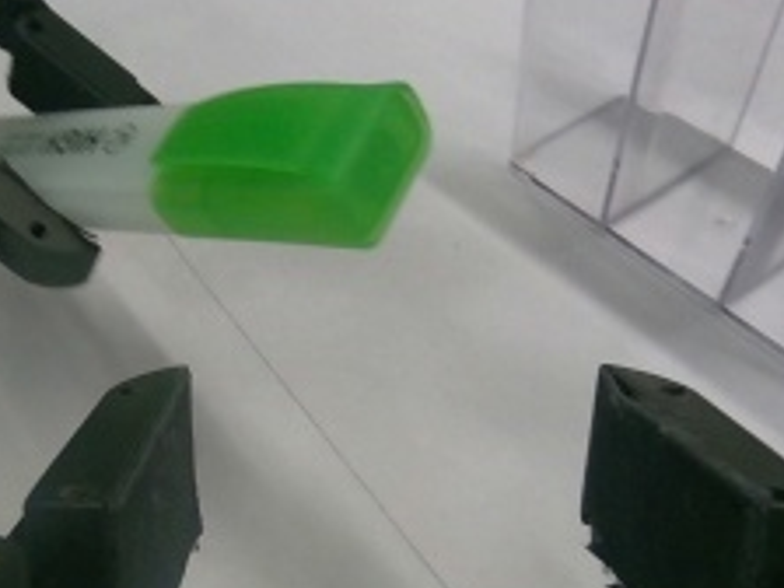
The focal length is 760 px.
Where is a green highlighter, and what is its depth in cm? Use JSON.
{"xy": [281, 162], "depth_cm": 10.8}
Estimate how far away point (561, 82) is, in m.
0.211
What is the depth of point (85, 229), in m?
0.147
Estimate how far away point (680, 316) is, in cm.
20.4
